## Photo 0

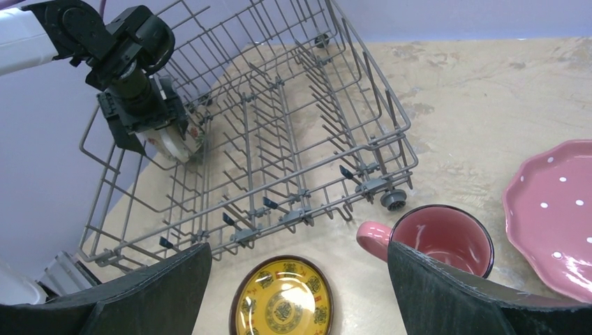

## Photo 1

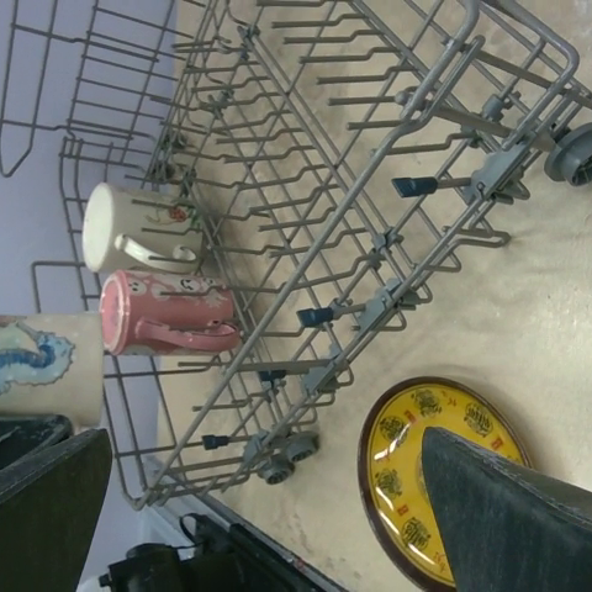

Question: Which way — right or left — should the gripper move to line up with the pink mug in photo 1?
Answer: Left.

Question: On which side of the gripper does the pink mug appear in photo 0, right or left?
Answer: Right.

